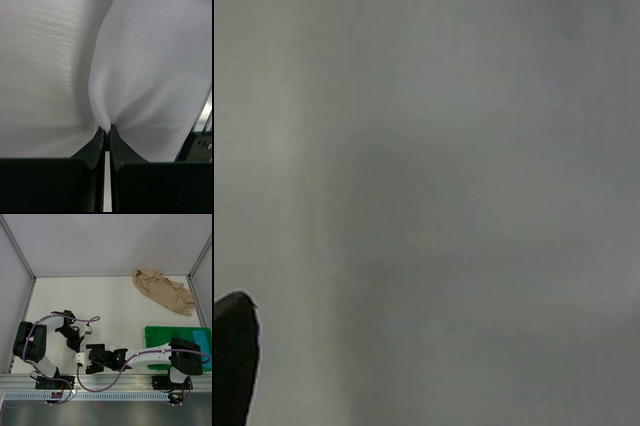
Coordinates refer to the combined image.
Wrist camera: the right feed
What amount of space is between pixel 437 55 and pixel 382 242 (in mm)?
47

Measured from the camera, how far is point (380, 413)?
0.213 meters

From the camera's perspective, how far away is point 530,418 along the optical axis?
0.228 metres

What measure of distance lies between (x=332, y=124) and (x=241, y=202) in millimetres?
27

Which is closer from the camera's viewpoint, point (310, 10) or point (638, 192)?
point (310, 10)

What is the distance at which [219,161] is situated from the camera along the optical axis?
0.625 ft

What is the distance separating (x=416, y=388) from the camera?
21.6 cm

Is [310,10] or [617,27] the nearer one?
[310,10]

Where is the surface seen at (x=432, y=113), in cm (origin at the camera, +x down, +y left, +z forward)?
(-2.4, -0.2, 20.5)

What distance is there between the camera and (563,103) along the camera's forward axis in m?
0.216

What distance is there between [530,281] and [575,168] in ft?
0.105

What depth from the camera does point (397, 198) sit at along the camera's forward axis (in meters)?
0.206

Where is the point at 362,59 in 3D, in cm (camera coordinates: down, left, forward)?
(-3.5, 1.4, 19.7)

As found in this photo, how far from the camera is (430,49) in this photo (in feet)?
0.664

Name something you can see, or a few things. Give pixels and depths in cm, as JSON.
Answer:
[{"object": "rolled white t-shirt", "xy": [512, 109], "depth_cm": 21.2}]

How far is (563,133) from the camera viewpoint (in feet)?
0.714

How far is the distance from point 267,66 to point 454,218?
0.058 meters
